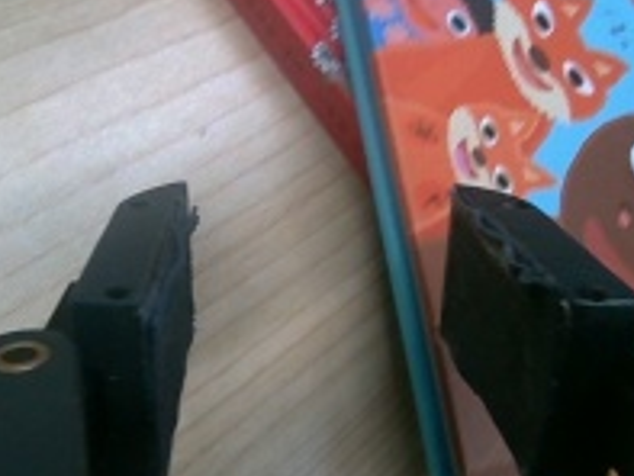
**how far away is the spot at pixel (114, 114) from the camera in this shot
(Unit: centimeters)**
about 12.1 cm

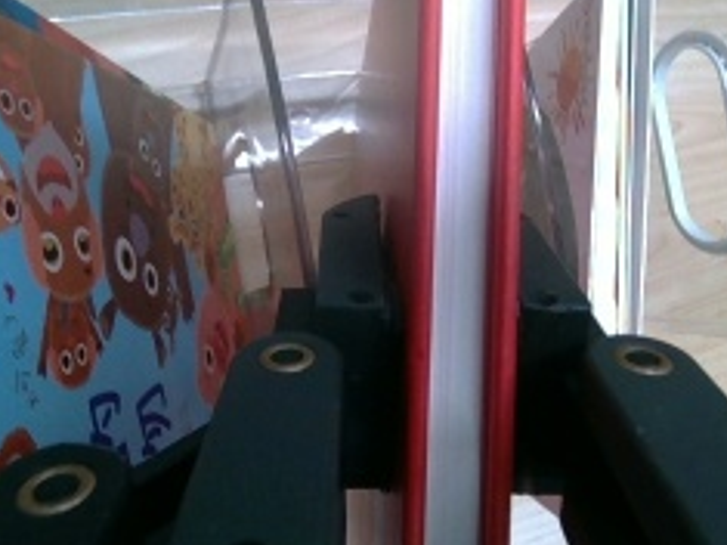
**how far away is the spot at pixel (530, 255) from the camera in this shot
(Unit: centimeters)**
about 9.3 cm

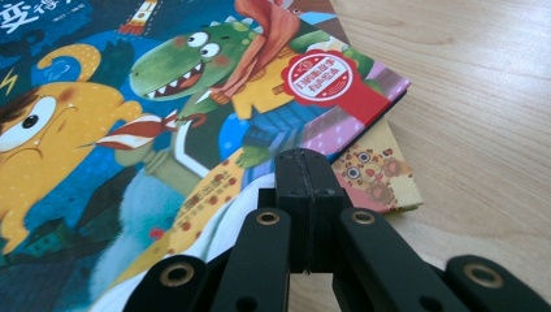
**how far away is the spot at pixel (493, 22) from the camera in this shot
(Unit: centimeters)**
about 17.6 cm

